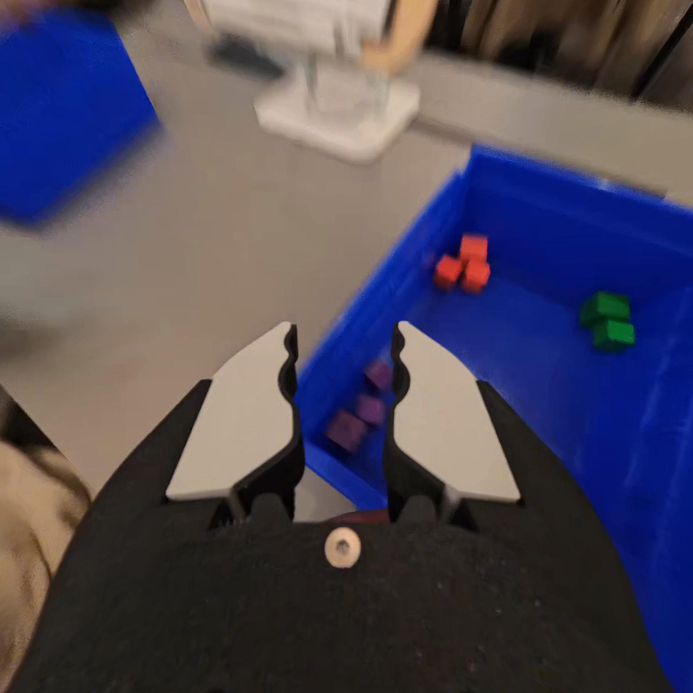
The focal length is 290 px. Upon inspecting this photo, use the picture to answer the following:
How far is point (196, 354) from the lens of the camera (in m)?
0.310

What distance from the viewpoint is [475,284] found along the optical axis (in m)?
0.297

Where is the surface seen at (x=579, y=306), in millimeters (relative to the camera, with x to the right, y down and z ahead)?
(234, -40, 291)

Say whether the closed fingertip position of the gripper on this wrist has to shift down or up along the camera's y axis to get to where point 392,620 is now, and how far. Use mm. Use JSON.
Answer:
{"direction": "down", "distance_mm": 49}

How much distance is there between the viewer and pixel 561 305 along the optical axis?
0.968 feet

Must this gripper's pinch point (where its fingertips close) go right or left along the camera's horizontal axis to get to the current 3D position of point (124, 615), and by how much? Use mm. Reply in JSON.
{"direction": "left", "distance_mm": 31}

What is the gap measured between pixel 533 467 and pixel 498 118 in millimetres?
532

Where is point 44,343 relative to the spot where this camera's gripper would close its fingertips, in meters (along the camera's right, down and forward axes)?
(-0.345, 0.006, 0.189)

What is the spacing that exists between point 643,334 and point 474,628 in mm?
323

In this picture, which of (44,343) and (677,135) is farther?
(677,135)

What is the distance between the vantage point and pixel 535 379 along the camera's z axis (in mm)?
266

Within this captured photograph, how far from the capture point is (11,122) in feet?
1.151

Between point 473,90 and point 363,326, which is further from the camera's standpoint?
point 473,90

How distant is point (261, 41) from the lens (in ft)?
1.079

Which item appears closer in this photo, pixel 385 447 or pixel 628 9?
pixel 385 447

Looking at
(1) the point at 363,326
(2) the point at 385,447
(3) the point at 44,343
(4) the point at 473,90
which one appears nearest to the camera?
(2) the point at 385,447

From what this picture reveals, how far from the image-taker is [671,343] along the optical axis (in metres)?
0.221

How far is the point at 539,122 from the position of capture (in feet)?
1.344

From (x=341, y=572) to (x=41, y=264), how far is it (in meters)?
0.542

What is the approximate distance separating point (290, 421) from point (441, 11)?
2708mm

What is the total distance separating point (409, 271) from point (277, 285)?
16.1 centimetres

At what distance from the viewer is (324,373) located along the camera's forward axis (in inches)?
7.93

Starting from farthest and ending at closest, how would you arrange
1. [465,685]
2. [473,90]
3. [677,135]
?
[473,90]
[677,135]
[465,685]

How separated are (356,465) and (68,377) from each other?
32.1 centimetres

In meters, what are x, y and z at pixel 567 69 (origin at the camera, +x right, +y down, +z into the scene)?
(1.201, -1.503, 1.579)

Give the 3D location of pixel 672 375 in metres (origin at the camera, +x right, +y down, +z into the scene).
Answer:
(0.229, 0.020, 0.204)

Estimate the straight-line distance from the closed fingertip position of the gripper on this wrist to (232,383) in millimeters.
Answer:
67
